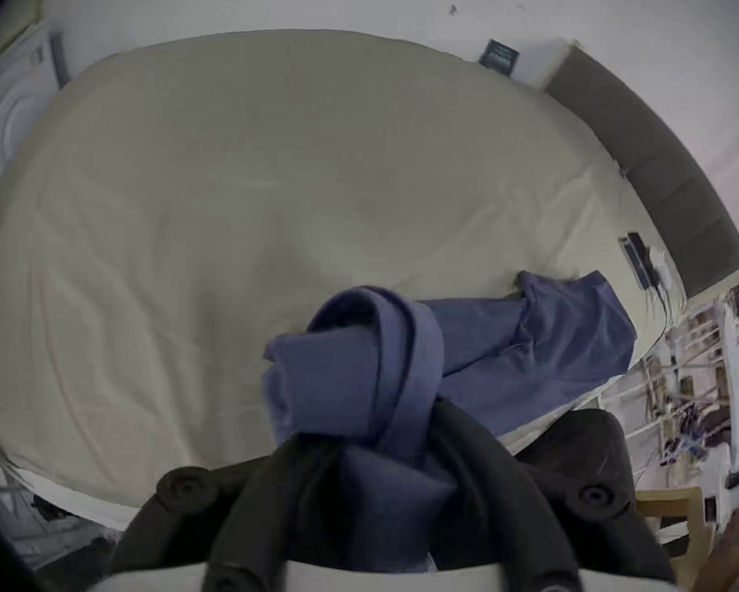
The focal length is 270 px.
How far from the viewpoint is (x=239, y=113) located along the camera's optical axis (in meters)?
0.310

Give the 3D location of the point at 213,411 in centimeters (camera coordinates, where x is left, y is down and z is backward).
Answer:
(12.9, 9.5, -18.6)

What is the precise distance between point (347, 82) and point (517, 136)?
15.69 inches

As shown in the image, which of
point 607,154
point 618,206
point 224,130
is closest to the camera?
point 224,130

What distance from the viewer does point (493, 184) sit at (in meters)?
0.372

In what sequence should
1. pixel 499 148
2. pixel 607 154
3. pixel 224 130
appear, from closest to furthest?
pixel 224 130 → pixel 499 148 → pixel 607 154

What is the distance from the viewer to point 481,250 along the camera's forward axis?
31.0 cm

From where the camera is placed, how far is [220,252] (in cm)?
23.3

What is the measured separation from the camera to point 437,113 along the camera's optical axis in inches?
16.81

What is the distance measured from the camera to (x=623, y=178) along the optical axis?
563mm

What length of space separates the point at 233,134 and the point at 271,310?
25.5cm

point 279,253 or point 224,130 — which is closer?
point 279,253

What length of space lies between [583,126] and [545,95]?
269mm

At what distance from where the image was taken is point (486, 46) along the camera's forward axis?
2.333 feet

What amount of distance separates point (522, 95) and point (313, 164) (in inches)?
34.15

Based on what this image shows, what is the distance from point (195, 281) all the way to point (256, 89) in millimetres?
359

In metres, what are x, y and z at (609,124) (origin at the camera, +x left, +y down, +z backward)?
(-0.878, -0.625, -0.571)

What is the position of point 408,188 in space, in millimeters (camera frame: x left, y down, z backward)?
(-48, -136, -318)

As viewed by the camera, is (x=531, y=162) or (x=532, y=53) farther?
(x=532, y=53)

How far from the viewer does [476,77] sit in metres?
0.617

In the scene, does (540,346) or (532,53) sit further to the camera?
(532,53)

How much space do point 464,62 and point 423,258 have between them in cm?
92.8

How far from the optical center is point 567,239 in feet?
1.229
